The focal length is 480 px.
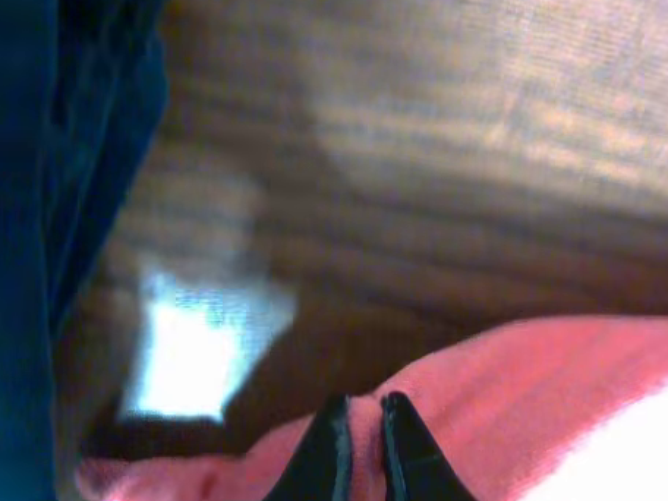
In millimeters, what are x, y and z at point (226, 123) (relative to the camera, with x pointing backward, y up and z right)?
(-137, 36, -30)

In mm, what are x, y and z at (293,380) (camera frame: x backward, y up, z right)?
(-156, -42, -13)

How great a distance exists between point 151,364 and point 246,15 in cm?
10.5

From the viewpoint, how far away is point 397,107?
14.4 centimetres

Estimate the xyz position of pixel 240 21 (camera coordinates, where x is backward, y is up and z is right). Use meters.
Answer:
(-0.132, 0.063, -0.025)

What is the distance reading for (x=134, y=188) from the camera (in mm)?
137

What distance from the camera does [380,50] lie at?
0.459 ft

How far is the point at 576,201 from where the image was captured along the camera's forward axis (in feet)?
0.53

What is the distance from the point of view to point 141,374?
0.483 feet

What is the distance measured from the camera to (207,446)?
15.6 cm

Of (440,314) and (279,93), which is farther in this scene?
(440,314)

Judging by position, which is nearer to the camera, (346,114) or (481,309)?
(346,114)

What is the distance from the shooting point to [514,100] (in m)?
0.15

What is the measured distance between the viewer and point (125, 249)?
13.9cm

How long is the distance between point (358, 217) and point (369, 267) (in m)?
0.02

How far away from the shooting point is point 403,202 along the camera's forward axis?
0.493 feet

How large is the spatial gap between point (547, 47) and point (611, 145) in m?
0.04

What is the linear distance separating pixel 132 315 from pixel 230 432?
0.05 m

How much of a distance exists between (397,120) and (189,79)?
0.06 m

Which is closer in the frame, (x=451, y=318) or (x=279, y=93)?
(x=279, y=93)

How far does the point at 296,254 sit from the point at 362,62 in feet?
0.20
